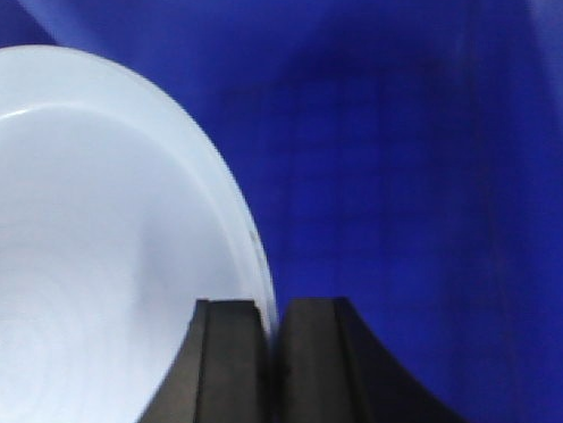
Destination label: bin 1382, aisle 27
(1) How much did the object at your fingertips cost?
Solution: I can't tell its price from the photo.
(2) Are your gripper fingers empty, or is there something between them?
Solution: Something between them
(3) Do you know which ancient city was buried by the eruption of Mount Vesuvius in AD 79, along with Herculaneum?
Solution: Pompeii was buried by that eruption.
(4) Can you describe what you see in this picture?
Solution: A white plate has its rim between my dark gripper fingers, with a blurry deep-blue surface marked with a faint grid behind it.
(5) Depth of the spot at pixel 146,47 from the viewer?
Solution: 43.0cm
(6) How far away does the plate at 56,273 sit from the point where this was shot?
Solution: 15.2cm
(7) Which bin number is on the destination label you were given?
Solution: The label says bin 1382.
